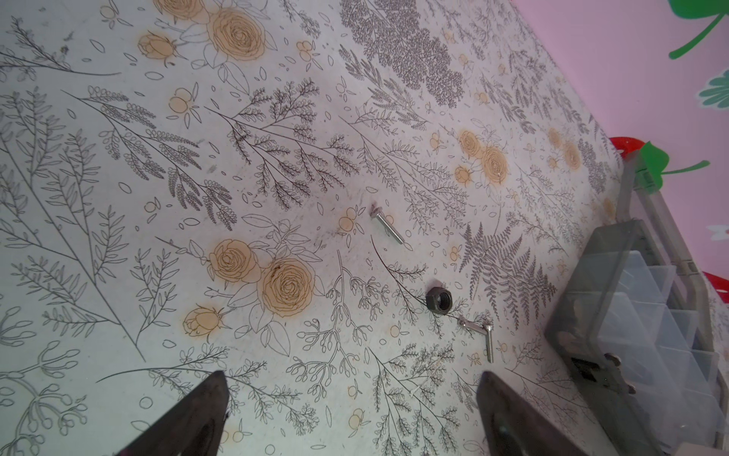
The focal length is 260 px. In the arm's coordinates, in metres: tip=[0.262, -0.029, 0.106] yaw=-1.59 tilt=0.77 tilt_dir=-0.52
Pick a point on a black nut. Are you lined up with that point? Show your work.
Black nut: at (439, 300)
Going straight down, the gripper lands at: (298, 335)
Offset right in the picture: about 0.128 m
Offset up in the picture: about 0.020 m
Picture right, in the arm's axes = (cos(yaw), sin(yaw)) = (cos(-1.59), sin(-1.59)) = (-0.019, -1.000)
Picture up, in the arm's axes = (-sin(yaw), cos(yaw)) = (1.000, -0.019)
Move = offset right * picture right + offset up * picture up = 0.128 * (-0.019, -1.000) + 0.020 * (1.000, -0.019) = (0.018, -0.128) m
Target = tip + move = (0.262, -0.029) + (0.018, -0.128) = (0.280, -0.157) m
Length of the move = sqrt(0.018^2 + (-0.128)^2) = 0.129 m
Lined up (within 0.02 m)? 0.129 >= 0.02, so no
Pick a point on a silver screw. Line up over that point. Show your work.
Silver screw: at (376, 212)
Going straight down, the gripper lands at: (298, 335)
Offset right in the picture: about 0.059 m
Offset up in the picture: about 0.089 m
Picture right, in the arm's axes = (cos(yaw), sin(yaw)) = (cos(-1.59), sin(-1.59)) = (-0.019, -1.000)
Picture up, in the arm's axes = (-sin(yaw), cos(yaw)) = (1.000, -0.019)
Move = offset right * picture right + offset up * picture up = 0.059 * (-0.019, -1.000) + 0.089 * (1.000, -0.019) = (0.088, -0.061) m
Target = tip + move = (0.262, -0.029) + (0.088, -0.061) = (0.350, -0.090) m
Length of the move = sqrt(0.088^2 + (-0.061)^2) = 0.107 m
Already lined up (within 0.02 m)? 0.107 >= 0.02, so no
